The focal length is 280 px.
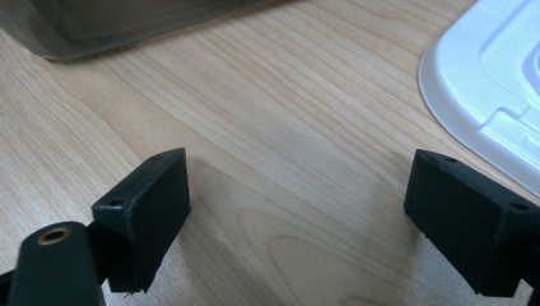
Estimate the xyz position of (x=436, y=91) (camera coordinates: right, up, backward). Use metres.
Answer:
(0.072, 0.026, -0.118)

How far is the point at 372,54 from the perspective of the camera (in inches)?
5.38

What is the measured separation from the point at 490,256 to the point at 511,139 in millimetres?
67

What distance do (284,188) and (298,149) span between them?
1.7 cm

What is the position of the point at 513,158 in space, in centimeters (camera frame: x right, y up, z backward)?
(9.2, -0.2, -10.4)

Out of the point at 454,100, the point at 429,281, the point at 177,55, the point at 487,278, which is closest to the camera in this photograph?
the point at 487,278

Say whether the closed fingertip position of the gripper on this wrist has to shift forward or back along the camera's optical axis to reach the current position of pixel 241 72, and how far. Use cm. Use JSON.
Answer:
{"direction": "forward", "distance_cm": 1.9}

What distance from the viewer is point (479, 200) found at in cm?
6.3

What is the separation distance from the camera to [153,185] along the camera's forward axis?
6.8 centimetres

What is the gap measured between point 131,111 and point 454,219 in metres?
0.125

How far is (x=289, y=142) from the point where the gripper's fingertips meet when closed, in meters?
0.011

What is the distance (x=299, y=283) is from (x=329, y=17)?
0.133 meters

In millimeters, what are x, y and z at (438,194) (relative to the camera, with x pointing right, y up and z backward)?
(46, -11, -75)

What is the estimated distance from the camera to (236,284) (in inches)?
3.52

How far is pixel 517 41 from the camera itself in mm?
131

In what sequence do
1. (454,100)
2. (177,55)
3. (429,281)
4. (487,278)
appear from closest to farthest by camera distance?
(487,278), (429,281), (454,100), (177,55)

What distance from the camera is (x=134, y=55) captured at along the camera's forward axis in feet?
0.451

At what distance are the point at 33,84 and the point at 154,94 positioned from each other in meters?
0.059

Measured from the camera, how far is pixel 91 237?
0.060 meters

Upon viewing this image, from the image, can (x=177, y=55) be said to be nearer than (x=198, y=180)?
No

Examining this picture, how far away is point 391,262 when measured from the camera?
3.63 inches

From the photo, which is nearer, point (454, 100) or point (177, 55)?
point (454, 100)

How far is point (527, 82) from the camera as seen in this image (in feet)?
0.404

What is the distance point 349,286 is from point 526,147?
85 mm

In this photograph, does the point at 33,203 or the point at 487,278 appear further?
the point at 33,203

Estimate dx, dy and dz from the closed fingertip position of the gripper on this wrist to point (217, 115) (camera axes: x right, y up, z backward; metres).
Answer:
(-0.032, 0.023, -0.008)

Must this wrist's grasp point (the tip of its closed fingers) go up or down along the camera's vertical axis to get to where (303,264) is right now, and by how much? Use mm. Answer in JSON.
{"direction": "down", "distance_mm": 31}
